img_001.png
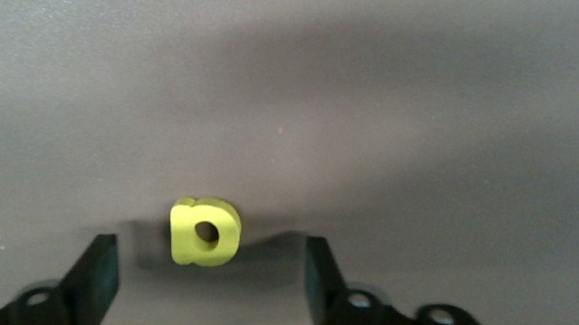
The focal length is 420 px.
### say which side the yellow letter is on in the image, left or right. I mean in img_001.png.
left

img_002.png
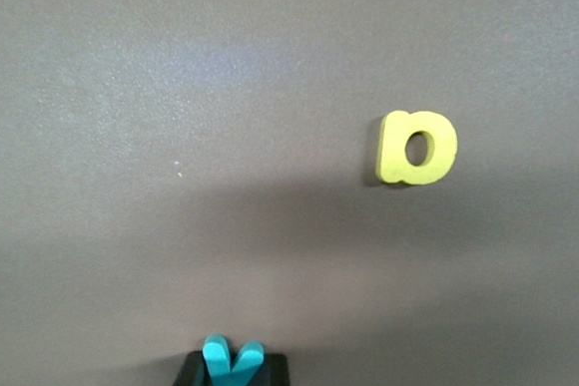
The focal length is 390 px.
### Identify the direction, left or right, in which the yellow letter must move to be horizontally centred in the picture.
left

